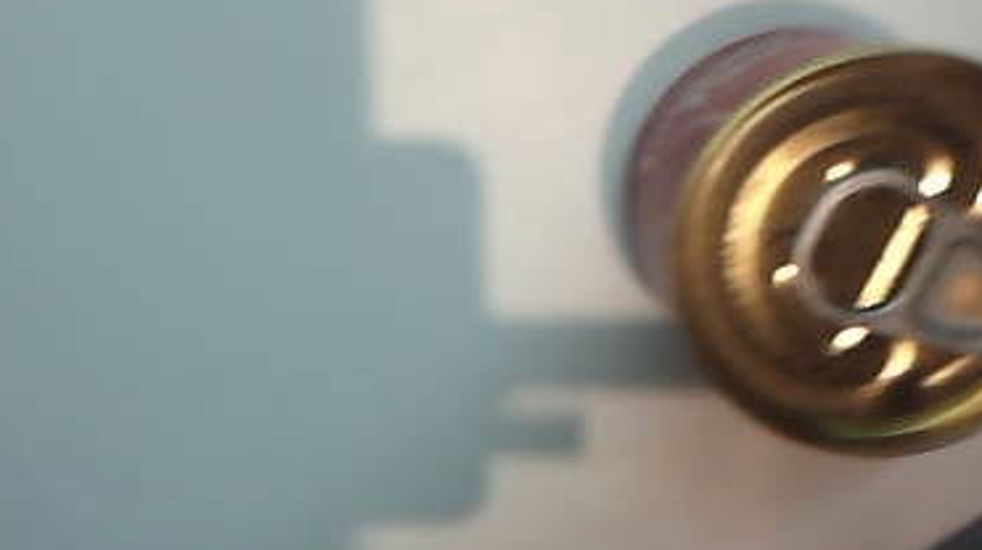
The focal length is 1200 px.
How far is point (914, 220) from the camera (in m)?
0.154
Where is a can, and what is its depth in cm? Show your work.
Location: (861, 220)
Opposite edges: (810, 443), (900, 49)
Apparent span = sqrt((900 - 810)**2 + (443 - 49)**2) = 404 px
Real span ~ 5.3 cm
Depth = focal length * real span / apparent span = 1200 * 5.3 / 404 = 15.7 cm
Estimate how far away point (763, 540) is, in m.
0.201
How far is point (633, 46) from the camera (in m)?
0.182
